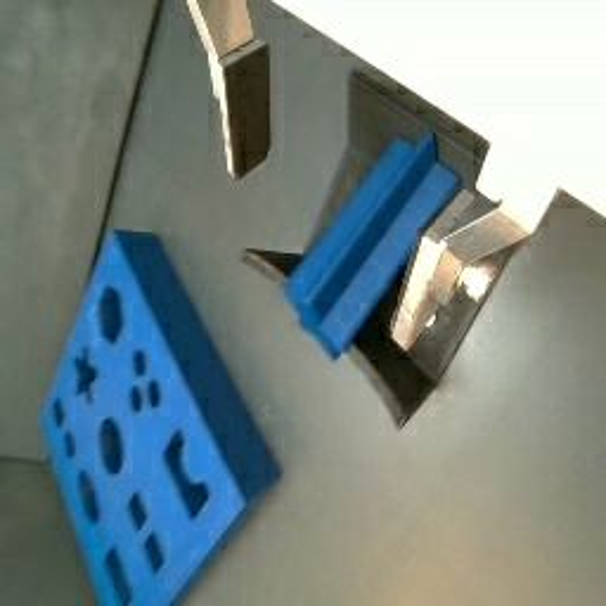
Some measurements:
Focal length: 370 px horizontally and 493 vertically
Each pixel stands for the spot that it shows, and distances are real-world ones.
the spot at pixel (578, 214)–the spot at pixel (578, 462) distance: 10.3 centimeters
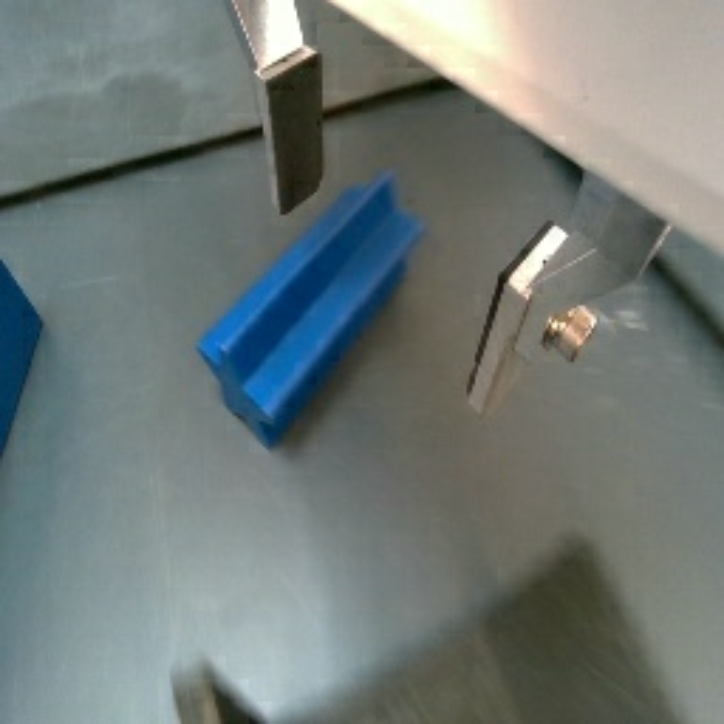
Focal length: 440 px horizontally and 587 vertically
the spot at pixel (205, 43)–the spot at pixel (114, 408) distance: 18.1 centimeters
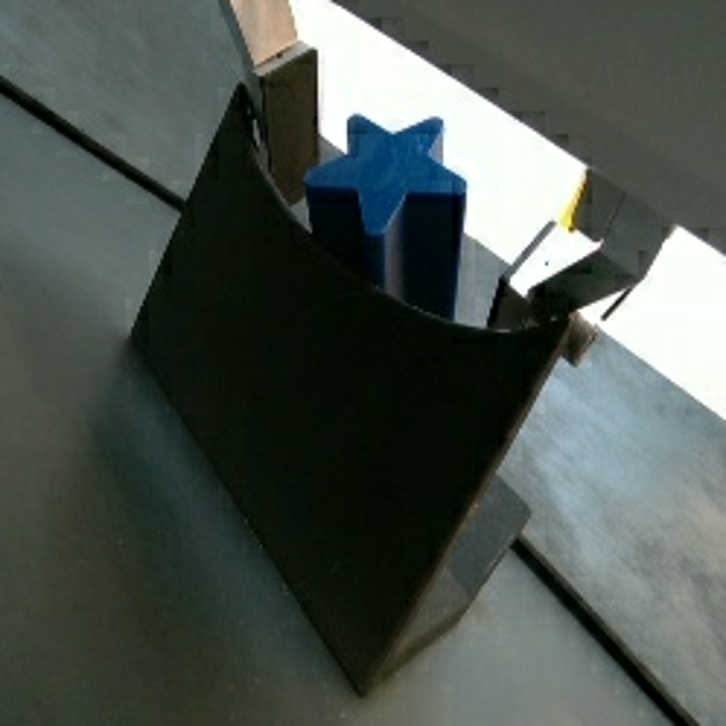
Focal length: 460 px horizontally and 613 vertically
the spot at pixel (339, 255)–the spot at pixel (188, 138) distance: 36.9 centimeters
